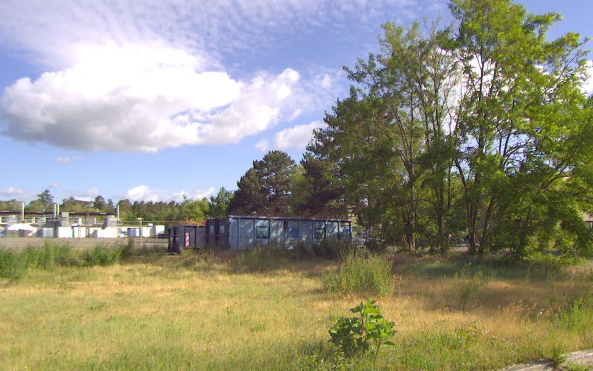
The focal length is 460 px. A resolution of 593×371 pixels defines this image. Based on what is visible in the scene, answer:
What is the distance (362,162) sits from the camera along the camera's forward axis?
17495 millimetres

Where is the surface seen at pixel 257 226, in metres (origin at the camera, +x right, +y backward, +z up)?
(-1.69, -19.70, -1.69)

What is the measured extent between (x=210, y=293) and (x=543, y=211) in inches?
379

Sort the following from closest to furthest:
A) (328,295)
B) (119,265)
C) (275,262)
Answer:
(328,295) < (119,265) < (275,262)

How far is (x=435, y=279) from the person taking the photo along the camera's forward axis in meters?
11.3

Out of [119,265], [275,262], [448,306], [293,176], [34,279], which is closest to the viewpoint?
[448,306]

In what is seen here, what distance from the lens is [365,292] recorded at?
9670 mm

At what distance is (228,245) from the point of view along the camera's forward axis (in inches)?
738

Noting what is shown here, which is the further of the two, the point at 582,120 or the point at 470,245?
the point at 470,245

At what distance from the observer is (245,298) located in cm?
932

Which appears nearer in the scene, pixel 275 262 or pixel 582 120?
pixel 582 120

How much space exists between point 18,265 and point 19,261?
0.12 meters

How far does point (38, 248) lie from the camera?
14.2 meters

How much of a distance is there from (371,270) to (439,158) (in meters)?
6.99

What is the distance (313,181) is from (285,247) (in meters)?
40.1

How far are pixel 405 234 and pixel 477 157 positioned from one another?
7662 mm

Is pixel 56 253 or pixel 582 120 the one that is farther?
pixel 56 253

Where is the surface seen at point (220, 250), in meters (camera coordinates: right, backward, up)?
(-2.80, -16.81, -2.31)

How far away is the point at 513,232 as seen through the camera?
1457 cm

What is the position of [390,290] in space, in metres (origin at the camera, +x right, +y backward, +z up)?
(2.02, -9.65, -2.17)

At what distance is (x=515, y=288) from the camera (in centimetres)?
1048

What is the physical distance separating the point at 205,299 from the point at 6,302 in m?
3.54

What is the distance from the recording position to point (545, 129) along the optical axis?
13345 millimetres
